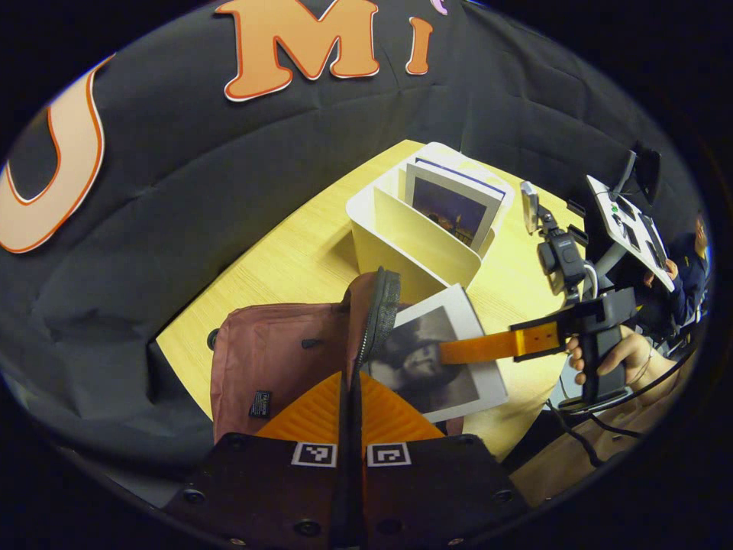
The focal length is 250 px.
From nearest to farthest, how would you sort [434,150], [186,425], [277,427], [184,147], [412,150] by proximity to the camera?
[277,427] → [184,147] → [186,425] → [434,150] → [412,150]

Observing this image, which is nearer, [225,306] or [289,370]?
[289,370]

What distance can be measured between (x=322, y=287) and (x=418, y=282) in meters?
0.208

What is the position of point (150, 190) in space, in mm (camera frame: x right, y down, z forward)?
(-296, -140, 223)

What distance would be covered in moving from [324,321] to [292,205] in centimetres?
38.5

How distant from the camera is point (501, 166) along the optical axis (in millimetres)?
1109

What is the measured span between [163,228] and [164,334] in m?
0.307

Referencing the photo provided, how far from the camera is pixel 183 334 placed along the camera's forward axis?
1.357 feet

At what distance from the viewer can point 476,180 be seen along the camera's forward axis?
328mm

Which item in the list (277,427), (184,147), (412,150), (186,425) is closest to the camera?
(277,427)

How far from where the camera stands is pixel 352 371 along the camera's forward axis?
0.129 m

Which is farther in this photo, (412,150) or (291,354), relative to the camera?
(412,150)

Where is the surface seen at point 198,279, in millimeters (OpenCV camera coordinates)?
(-352, 8, 427)

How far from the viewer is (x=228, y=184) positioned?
1.146 ft

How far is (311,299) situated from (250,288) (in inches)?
5.82

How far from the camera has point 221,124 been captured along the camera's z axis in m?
0.254

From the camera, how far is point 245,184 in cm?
38.6

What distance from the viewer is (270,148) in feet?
1.242

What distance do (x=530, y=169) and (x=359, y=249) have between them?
1267 mm

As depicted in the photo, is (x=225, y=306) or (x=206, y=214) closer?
(x=206, y=214)

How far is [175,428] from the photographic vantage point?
0.991ft

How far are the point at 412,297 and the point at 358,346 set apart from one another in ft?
0.982

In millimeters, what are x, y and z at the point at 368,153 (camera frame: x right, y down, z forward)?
(16, -465, 732)
